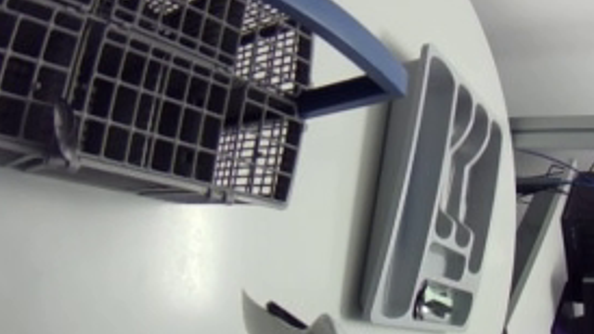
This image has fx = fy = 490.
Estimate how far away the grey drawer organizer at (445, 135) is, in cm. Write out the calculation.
Physical size ≈ 35.4 cm
Opposite edges: (412, 326), (455, 76)
Size in pixels = √((455 − 412)² + (326 − 76)²) = 254 px
Distance from the camera = focal length × physical size ÷ size in pixels = 490 × 35.4 ÷ 254 = 68.3 cm
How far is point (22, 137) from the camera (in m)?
0.186
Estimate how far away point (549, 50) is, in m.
1.047
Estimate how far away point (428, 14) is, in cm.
71.1
